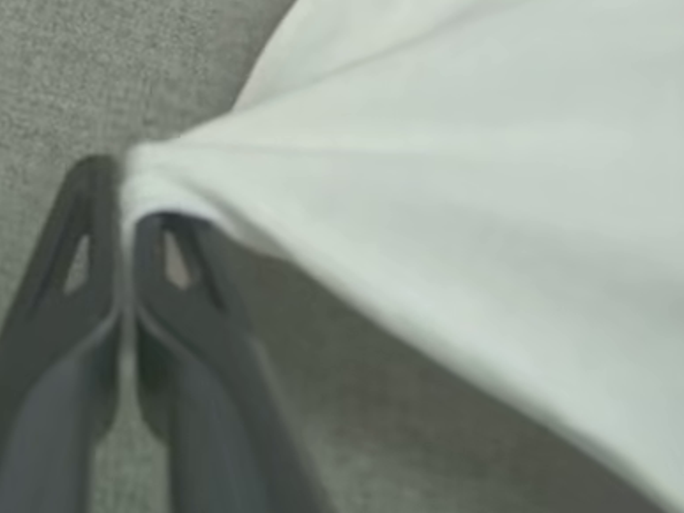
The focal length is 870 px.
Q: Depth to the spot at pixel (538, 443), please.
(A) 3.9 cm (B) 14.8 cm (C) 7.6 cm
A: (B)
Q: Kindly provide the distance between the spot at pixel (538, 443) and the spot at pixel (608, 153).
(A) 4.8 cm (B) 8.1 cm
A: (A)
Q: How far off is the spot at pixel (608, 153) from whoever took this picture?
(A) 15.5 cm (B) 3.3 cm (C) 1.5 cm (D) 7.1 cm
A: (A)
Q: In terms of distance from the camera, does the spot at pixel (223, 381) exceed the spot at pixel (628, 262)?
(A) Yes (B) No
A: (B)
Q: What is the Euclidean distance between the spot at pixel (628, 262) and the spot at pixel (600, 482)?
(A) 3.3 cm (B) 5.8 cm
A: (A)
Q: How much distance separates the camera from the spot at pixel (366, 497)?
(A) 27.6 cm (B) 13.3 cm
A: (B)
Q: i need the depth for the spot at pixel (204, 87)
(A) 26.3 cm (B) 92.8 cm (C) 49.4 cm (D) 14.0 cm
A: (D)
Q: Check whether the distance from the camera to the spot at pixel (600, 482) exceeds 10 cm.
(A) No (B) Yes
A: (B)
